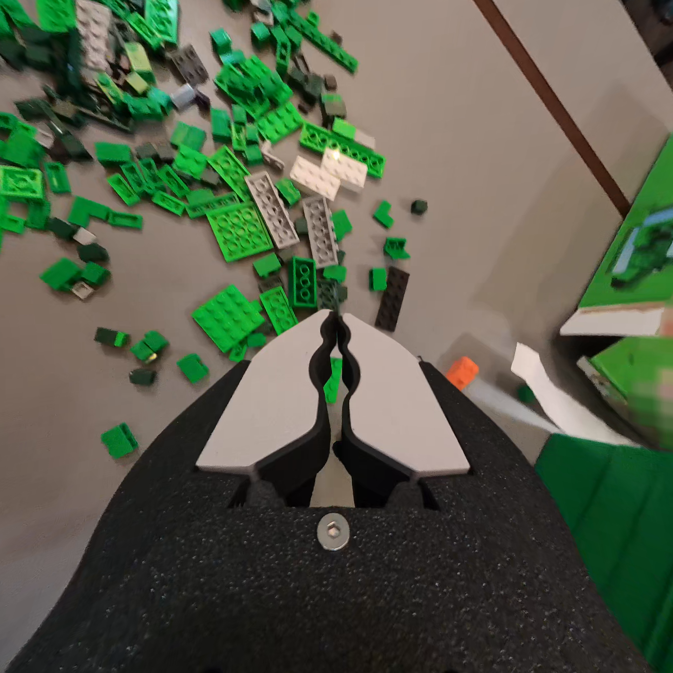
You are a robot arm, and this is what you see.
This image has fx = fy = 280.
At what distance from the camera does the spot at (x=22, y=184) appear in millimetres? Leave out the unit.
151
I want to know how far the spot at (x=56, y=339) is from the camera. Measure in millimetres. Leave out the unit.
157
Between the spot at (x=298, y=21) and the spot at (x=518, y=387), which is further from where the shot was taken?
spot at (x=518, y=387)
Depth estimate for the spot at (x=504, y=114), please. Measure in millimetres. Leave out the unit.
253
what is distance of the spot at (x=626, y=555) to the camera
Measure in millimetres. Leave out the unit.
171
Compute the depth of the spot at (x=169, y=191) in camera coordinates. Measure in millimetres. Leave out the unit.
175
